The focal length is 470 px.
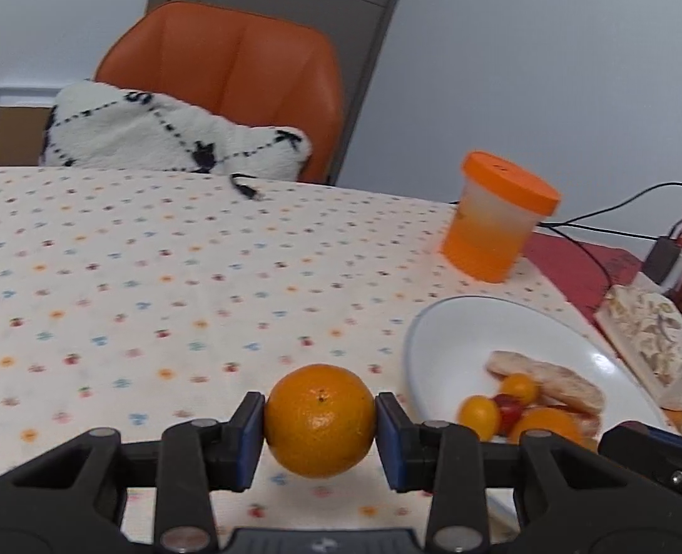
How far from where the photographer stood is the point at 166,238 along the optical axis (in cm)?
33.6

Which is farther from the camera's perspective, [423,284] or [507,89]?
[507,89]

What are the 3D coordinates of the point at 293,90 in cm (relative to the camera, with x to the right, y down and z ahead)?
(-8.5, -34.7, 81.7)

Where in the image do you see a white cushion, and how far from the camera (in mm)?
(177, 132), 721 mm

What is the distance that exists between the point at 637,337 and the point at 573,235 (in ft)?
2.04

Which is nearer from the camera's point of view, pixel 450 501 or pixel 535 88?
pixel 450 501

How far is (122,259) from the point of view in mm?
297

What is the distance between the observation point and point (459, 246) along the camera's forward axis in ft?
1.47

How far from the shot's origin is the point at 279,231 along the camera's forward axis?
1.316ft

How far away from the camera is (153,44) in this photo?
2.453ft

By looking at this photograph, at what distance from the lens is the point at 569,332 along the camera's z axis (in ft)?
1.08

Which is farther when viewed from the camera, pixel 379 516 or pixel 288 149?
pixel 288 149

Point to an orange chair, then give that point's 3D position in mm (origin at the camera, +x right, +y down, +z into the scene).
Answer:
(227,64), at (-216, -415, 819)

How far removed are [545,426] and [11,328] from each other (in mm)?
299

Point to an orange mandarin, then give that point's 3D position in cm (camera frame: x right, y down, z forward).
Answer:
(321, 421), at (-0.6, 4.2, 13.1)

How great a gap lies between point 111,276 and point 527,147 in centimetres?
108.1

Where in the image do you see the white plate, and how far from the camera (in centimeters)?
[458,326], 30.7 centimeters

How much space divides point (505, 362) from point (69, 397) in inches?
10.45

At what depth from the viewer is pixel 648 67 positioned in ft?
2.52

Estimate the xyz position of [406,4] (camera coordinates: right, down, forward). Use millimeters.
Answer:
(249, -1009, 1504)

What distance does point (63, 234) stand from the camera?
0.979 ft
